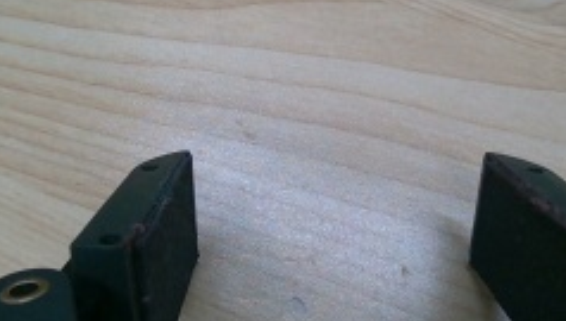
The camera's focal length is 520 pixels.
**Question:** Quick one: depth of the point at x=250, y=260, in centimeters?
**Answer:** About 10.5 centimeters.

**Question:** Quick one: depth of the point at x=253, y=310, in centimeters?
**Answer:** About 10.0 centimeters.

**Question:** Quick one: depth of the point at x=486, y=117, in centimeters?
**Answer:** About 12.2 centimeters.

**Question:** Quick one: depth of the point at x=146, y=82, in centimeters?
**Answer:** About 12.9 centimeters.

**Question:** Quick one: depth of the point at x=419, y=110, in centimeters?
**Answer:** About 12.3 centimeters.

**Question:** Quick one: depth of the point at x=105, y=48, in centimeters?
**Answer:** About 13.4 centimeters.

